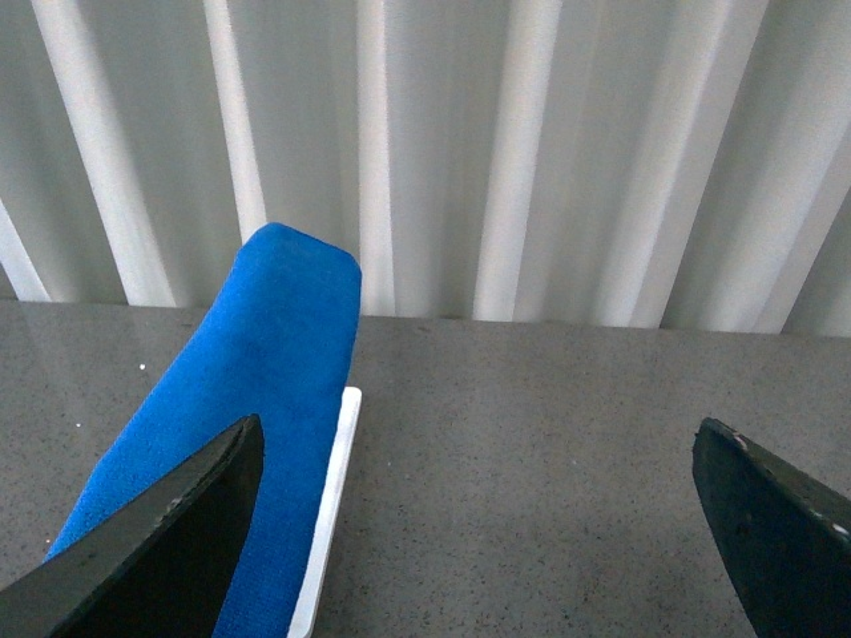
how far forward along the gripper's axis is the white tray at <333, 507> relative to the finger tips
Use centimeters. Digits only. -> 21.4
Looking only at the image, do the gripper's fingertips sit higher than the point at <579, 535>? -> yes
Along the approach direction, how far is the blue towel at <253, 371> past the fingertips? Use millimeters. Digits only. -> 188
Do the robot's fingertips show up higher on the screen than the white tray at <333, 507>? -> yes
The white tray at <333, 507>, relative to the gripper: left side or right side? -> left
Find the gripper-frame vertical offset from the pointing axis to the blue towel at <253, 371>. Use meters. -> down: 0.114
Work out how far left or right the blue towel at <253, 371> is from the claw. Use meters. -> left: 0.113
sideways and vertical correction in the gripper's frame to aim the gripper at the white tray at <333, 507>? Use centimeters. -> left: 8.1, down: 26.2
